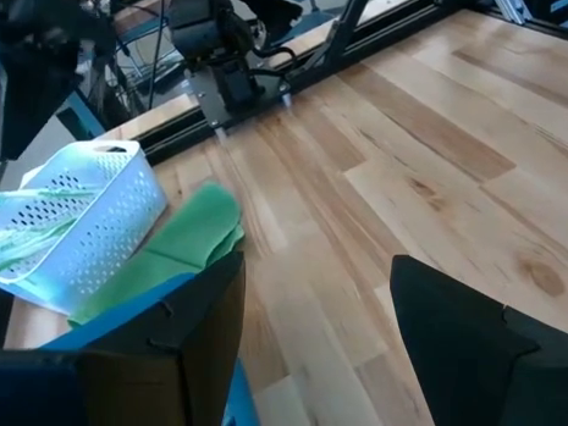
To be centred horizontally in the shot, must the basket seen at 60,275 move to the right or to the left?
[1] left
[2] right
Answer: [2] right
To reach the green cloth seen at 202,232, which way would the basket seen at 60,275 need to slide across the image, right or left?
[1] left
[2] right
Answer: [2] right
